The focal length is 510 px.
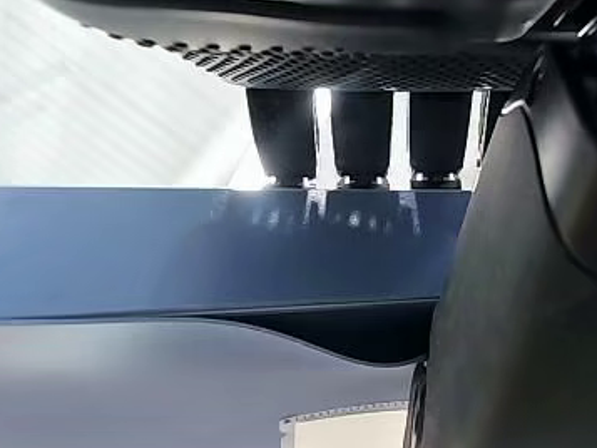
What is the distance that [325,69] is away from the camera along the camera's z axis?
0.260 ft

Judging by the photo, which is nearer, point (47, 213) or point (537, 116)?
point (537, 116)

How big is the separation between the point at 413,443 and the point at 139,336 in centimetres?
6.3

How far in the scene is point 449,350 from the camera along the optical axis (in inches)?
3.40

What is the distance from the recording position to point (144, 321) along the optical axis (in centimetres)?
11.6

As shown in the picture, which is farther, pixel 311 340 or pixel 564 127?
pixel 311 340

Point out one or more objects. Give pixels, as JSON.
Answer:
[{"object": "blue folder", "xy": [102, 427]}]

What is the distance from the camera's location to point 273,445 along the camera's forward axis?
138 millimetres

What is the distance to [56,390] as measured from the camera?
0.13m

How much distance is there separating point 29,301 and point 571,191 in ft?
0.35

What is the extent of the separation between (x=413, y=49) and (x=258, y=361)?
0.266 ft

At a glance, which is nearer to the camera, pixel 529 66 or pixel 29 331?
pixel 529 66

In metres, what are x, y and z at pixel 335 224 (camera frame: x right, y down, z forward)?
(0.008, 0.000, 0.115)

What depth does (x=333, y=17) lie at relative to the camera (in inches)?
2.31

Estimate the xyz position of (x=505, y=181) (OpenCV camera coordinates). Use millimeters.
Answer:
(29, -6, 68)

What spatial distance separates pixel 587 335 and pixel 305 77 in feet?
0.19

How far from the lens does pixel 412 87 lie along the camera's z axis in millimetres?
85

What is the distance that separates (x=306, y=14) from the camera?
5.9 cm
